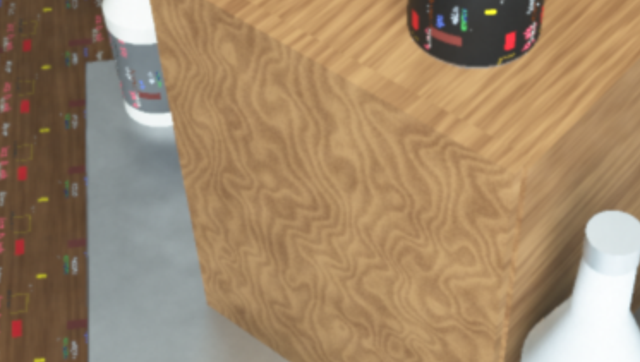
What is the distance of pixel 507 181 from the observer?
61.7cm

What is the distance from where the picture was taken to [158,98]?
1.086 metres

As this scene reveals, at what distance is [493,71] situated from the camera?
661mm

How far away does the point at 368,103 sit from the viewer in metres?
0.660

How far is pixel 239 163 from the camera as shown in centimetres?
79.8

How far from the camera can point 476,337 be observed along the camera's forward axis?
727mm
